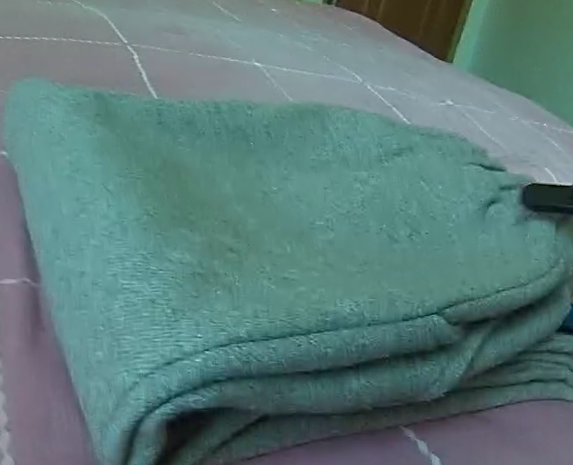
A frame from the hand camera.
Tell me whether the point at (x=147, y=21) is closer to the camera than the point at (x=9, y=278). Write 1 for yes and 0 for no. -> 0
How far do you reckon the point at (x=529, y=458) is from the point at (x=450, y=452)? No need to be exact. -> Close to 0.04 meters.
Using depth, how far is the point at (x=9, y=278) from the point at (x=49, y=322)? No need to be exact. -> My estimate is 0.03 meters.
